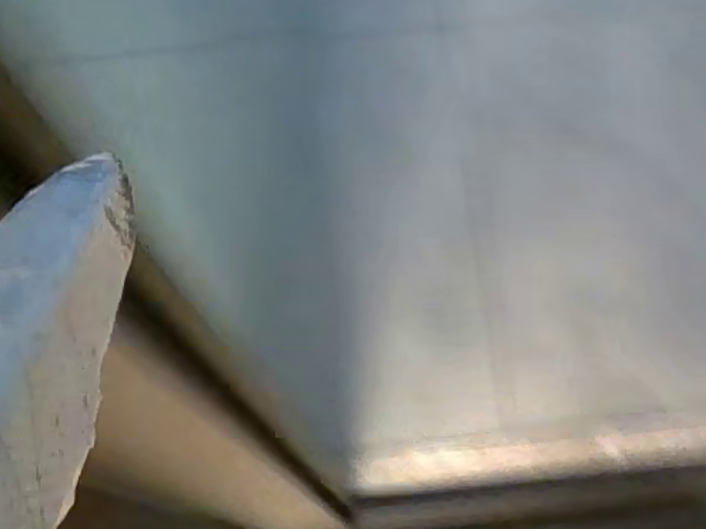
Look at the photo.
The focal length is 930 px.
**Question:** Guess how far the point at <484, 462> is from the lens. Reply in plain English.
**Answer:** 1.13 meters or so.

**Question:** From this vantage point, how far off is the point at <414, 173>? Reply in plain English.
**Answer:** About 1.25 meters from the camera.

**Question:** Depth reading at the point at <611, 238>? Reply in plain English.
**Answer:** Looks like 1.21 meters.

